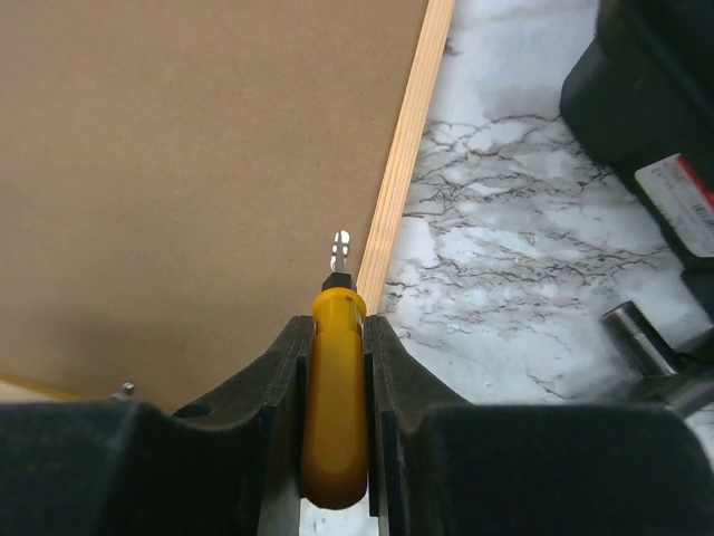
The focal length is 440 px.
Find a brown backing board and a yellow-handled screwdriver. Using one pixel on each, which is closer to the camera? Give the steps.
Brown backing board: pixel (192, 147), depth ≈ 25.6 cm
Yellow-handled screwdriver: pixel (336, 457), depth ≈ 9.2 cm
Comparison: 9.2 < 25.6
Closer to the camera: yellow-handled screwdriver
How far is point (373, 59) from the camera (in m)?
0.252
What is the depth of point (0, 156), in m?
0.264
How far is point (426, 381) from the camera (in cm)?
8.9
